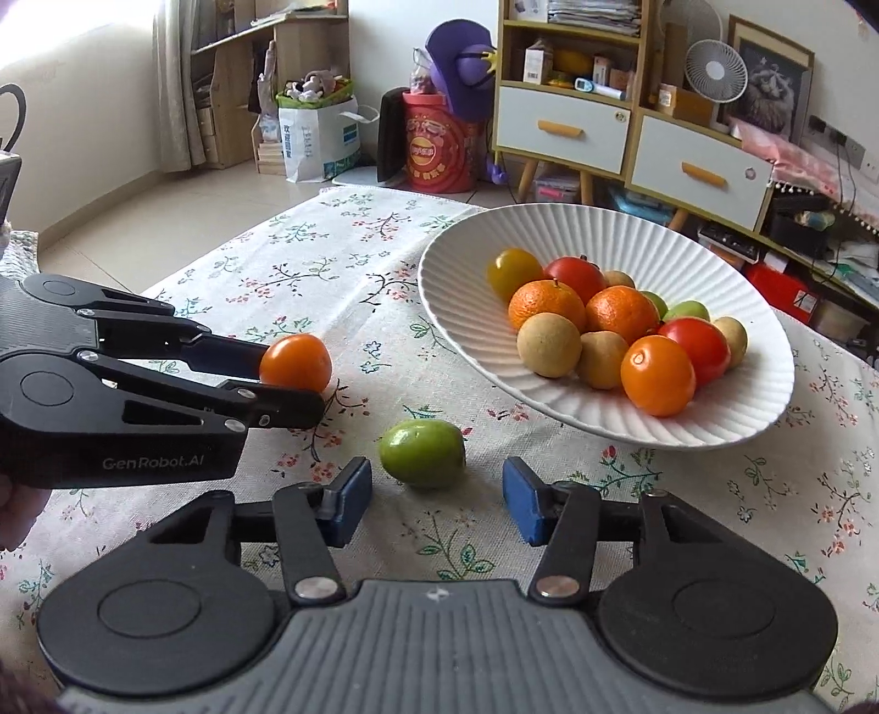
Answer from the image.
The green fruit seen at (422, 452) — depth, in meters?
0.144 m.

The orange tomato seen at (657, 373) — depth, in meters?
0.133 m.

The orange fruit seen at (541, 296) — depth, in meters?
0.175 m.

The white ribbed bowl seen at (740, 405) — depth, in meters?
0.142 m.

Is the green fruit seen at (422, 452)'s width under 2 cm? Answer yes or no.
No.

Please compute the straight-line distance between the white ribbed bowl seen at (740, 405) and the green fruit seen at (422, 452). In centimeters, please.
13.8 cm.

